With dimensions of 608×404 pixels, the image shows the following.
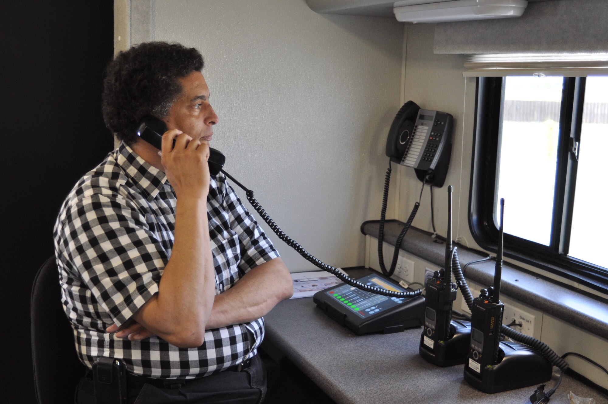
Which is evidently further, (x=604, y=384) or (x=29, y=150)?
(x=29, y=150)

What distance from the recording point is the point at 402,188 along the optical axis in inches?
93.4

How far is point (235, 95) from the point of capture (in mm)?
2066

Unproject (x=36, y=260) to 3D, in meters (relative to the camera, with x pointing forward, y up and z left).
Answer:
(2.24, -0.24, 1.12)

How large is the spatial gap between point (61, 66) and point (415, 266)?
1.62 meters

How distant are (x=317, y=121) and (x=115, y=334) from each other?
1232 millimetres

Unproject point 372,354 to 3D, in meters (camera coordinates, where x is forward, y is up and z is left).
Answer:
(1.58, -0.45, -0.20)

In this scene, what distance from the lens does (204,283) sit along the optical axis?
1291 mm

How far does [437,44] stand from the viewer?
1.91 m

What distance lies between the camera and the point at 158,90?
147 cm

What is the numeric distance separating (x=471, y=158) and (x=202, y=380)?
1232mm

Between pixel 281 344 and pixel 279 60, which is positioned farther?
pixel 279 60

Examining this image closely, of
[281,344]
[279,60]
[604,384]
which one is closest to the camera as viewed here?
[604,384]

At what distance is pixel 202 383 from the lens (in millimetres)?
1429

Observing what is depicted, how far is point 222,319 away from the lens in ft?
4.73

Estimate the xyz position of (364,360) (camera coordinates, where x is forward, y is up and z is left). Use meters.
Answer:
(1.54, -0.45, -0.17)

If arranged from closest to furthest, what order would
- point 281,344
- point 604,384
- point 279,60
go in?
point 604,384 → point 281,344 → point 279,60

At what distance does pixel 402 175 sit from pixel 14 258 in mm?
1676

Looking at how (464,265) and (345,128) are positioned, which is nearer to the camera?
(464,265)

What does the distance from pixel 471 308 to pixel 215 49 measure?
1.28 meters

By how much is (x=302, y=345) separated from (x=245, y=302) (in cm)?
26

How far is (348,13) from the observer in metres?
2.14

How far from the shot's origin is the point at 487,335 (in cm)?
134
